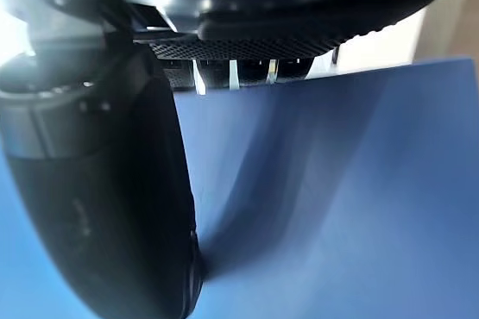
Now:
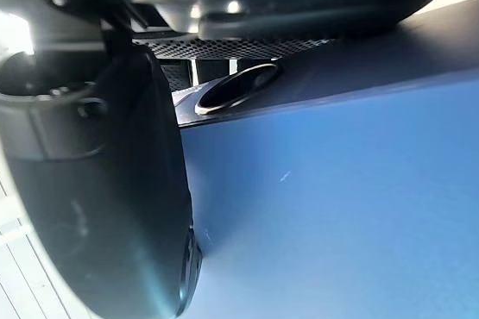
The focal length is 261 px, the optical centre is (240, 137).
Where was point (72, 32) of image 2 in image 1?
moved
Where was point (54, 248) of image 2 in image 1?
on the gripper
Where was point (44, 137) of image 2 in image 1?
on the gripper
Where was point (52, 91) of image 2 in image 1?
on the gripper
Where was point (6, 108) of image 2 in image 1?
on the gripper
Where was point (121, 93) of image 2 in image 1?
on the gripper
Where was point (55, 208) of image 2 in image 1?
on the gripper
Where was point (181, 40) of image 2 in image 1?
on the gripper
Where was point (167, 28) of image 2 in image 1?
on the gripper
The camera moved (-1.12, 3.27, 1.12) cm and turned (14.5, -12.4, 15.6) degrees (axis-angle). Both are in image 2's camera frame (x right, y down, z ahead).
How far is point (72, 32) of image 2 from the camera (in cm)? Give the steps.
Same point in image 1: it moved, so can't triangulate
Estimated depth ≈ 5.3 cm
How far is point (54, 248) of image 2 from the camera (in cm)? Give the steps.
Same point in image 1: it moves with the camera, so can't triangulate
Estimated depth ≈ 6.2 cm
